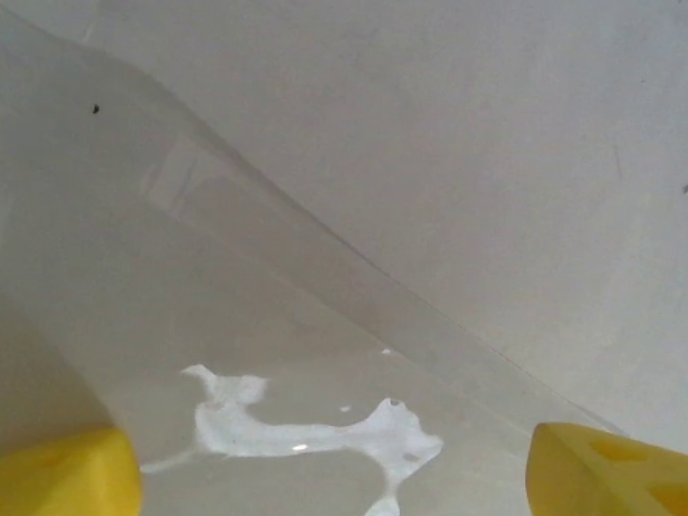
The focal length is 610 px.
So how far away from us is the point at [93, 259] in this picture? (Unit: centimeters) Looks like 8.2 cm.
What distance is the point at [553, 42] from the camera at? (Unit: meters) Close to 0.104 m.
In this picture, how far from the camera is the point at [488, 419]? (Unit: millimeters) The point at [488, 419] sits about 122 mm away.
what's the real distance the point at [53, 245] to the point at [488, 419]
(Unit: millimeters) It comes to 86 mm.
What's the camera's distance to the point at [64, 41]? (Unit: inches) 2.9 in or so.
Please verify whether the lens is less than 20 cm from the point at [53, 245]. Yes
